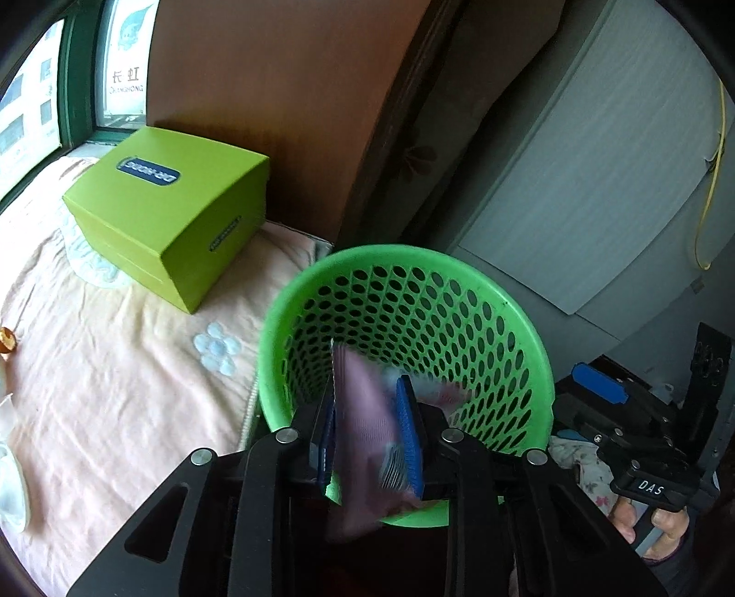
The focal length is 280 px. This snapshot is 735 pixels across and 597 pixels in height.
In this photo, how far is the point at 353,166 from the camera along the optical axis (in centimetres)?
24.5

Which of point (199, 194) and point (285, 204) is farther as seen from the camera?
point (285, 204)

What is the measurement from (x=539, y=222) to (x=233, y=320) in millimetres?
524

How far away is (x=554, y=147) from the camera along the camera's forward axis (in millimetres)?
329

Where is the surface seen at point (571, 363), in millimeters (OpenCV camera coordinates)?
(673, 167, 743)

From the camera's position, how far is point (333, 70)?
6.76 inches

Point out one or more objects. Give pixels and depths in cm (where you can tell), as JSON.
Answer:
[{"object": "lime-green box", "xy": [170, 207], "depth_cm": 16.7}, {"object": "pink plastic wrapper", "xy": [363, 423]}, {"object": "brown headboard", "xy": [276, 92], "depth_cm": 19.3}, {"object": "pink bedsheet", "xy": [115, 391]}, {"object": "green perforated basket", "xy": [459, 285], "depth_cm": 31.6}, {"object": "grey cabinet", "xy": [596, 184]}]

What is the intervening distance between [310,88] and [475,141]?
0.496 metres

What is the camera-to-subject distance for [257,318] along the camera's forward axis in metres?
0.241

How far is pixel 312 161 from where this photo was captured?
248 mm

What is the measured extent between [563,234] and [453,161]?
27.4cm

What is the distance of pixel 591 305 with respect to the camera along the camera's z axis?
1.809 ft

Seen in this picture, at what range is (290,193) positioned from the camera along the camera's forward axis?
0.282 m

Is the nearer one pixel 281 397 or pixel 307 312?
pixel 281 397

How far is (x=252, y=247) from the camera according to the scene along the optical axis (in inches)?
10.89

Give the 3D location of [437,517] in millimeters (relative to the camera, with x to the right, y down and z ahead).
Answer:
(47, 135, 146)

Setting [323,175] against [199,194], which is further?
[323,175]

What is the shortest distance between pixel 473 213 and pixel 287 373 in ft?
1.453
